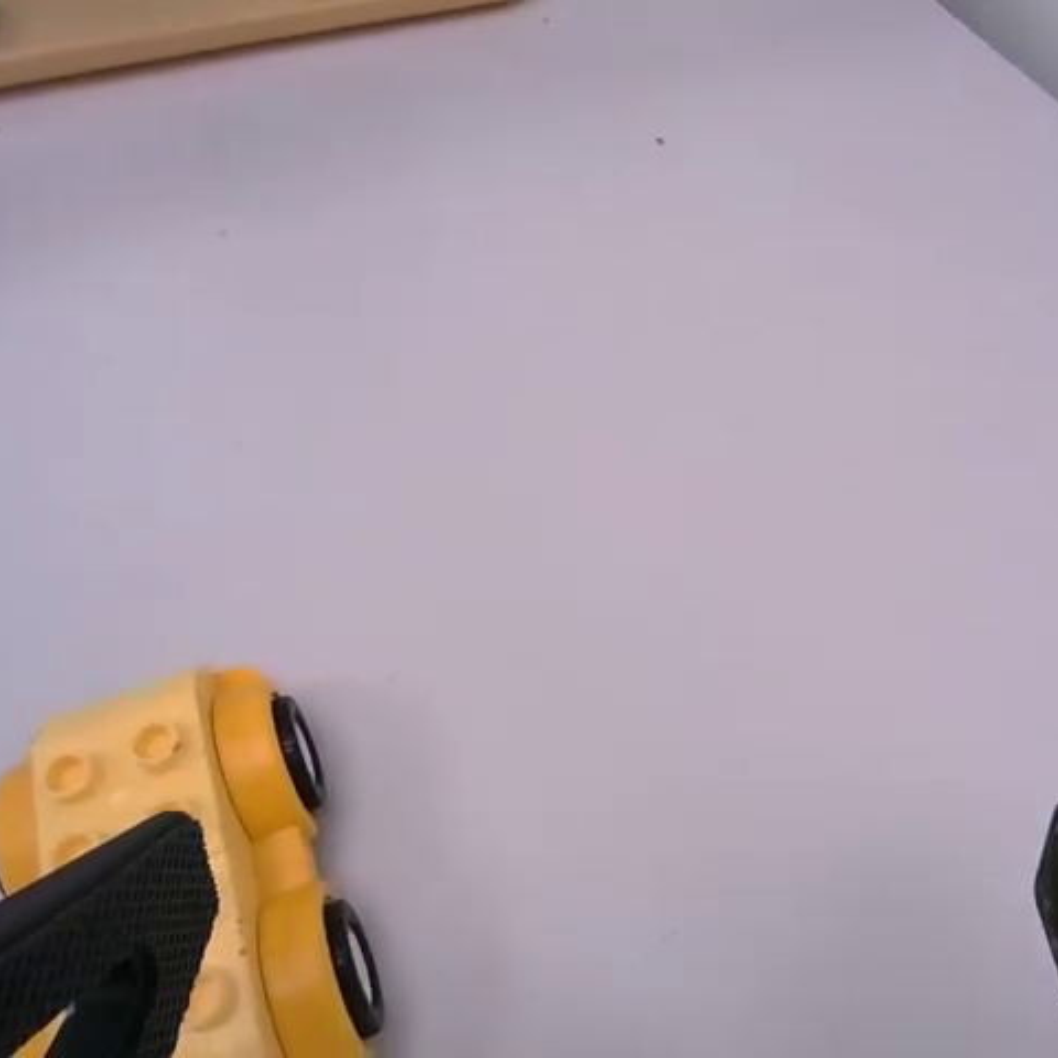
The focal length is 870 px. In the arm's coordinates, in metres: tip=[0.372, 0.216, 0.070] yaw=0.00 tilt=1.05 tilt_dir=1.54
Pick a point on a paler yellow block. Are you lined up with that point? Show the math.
Paler yellow block: at (212, 748)
Going straight down, the gripper lands at: (597, 987)
Offset right in the picture ≈ -0.077 m
Offset up in the picture ≈ 0.038 m
Picture right, in the arm's axes = (cos(yaw), sin(yaw)) = (cos(0.00), sin(0.00)) = (1.000, 0.000)
Picture up, in the arm's axes = (-sin(yaw), cos(yaw)) = (0.000, 1.000)
Move = offset right · picture right + offset up · picture up = -0.077 · (1.000, 0.000) + 0.038 · (0.000, 1.000) = (-0.077, 0.038) m
Target = tip + move = (0.372, 0.216) + (-0.077, 0.038) = (0.295, 0.254) m
Length of the move = √((-0.077)² + 0.038²) = 0.086 m
Lined up (within 0.02 m)? 0.086 ≥ 0.02, so no
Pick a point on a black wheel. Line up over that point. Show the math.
Black wheel: at (296, 743)
Going straight down, the gripper lands at: (597, 987)
Offset right in the picture ≈ -0.064 m
Offset up in the picture ≈ 0.043 m
Picture right, in the arm's axes = (cos(yaw), sin(yaw)) = (cos(0.00), sin(0.00)) = (1.000, 0.000)
Picture up, in the arm's axes = (-sin(yaw), cos(yaw)) = (0.000, 1.000)
Move = offset right · picture right + offset up · picture up = -0.064 · (1.000, 0.000) + 0.043 · (0.000, 1.000) = (-0.064, 0.043) m
Target = tip + move = (0.372, 0.216) + (-0.064, 0.043) = (0.308, 0.259) m
Length of the move = √((-0.064)² + 0.043²) = 0.077 m
Lined up to begin with (within 0.02 m)? 0.077 ≥ 0.02, so no
